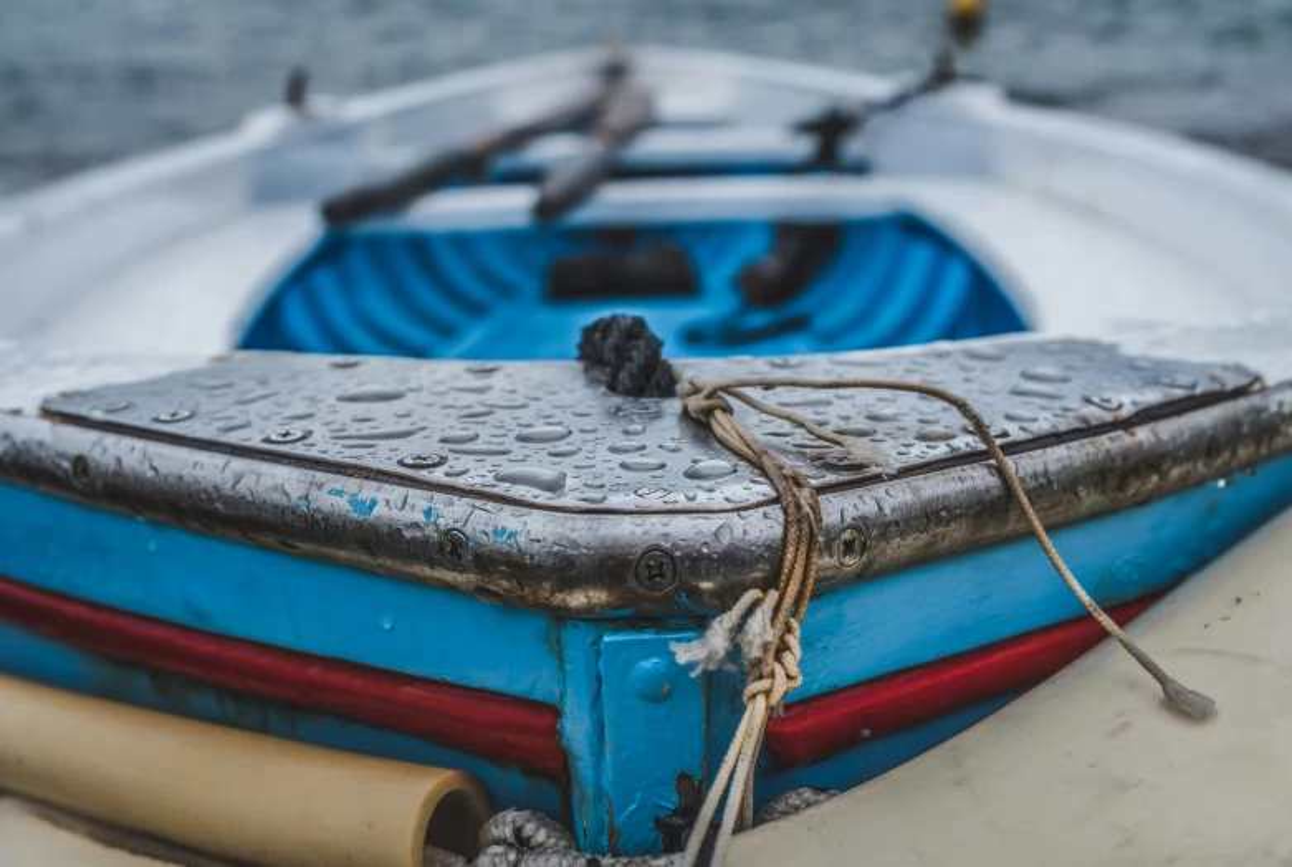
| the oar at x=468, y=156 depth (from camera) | 3.29 m |
